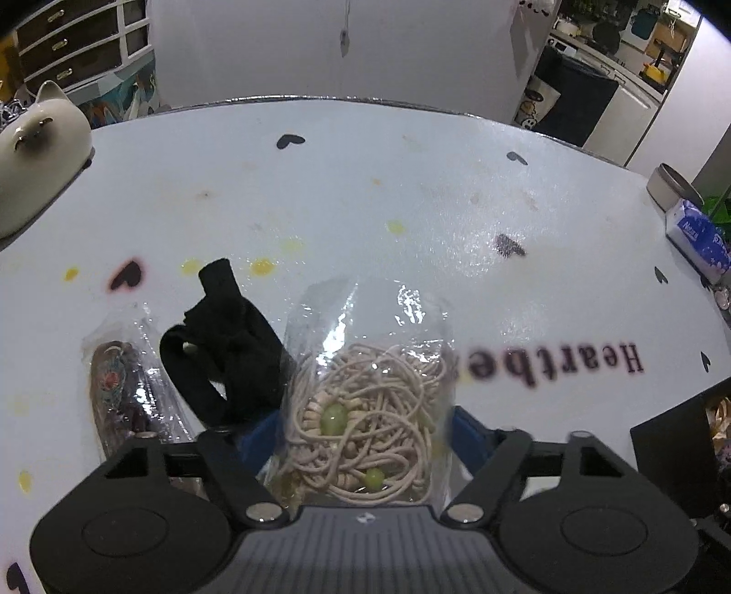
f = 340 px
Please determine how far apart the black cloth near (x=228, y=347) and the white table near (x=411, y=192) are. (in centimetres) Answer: It comes to 19.9 centimetres.
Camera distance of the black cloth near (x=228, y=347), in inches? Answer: Around 5.9 inches.
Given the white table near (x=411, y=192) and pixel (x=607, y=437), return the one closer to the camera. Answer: Pixel (x=607, y=437) sits closer.
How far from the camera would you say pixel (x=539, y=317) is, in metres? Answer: Around 0.221 metres.
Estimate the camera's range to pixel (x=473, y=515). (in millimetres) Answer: Maybe 57 millimetres.
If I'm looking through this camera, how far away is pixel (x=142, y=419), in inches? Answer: I'd estimate 5.5 inches.
